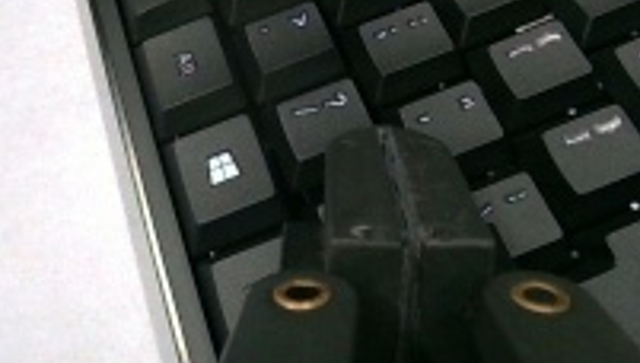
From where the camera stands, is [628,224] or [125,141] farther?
[125,141]

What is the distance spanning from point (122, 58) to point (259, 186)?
0.142ft

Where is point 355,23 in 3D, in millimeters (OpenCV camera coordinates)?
(7, -30, 132)

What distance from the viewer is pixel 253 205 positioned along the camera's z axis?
0.115m

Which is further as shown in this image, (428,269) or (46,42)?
(46,42)

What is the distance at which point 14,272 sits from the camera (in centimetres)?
13.6

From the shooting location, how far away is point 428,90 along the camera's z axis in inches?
4.85

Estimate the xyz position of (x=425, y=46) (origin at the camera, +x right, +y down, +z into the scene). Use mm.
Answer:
(19, -24, 123)

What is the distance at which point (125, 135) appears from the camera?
0.131 meters

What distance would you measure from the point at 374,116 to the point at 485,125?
0.067 ft

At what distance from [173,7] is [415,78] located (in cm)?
5.1

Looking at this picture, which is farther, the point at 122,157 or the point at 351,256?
the point at 122,157

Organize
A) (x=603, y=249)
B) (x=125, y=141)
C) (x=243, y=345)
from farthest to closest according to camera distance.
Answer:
(x=125, y=141) > (x=603, y=249) > (x=243, y=345)

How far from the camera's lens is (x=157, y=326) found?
0.128 m

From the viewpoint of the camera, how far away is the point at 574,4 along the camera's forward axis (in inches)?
4.84

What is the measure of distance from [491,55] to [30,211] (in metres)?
0.096

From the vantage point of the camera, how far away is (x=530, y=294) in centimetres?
6.9

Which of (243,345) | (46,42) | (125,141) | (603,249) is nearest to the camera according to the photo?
(243,345)

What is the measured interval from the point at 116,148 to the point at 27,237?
2.5cm

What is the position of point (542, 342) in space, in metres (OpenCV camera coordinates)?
(0.020, 0.014, 0.062)

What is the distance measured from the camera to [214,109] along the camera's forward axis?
0.125 metres

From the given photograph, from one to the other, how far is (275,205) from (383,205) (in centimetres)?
4.1

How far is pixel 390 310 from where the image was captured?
7.4 centimetres
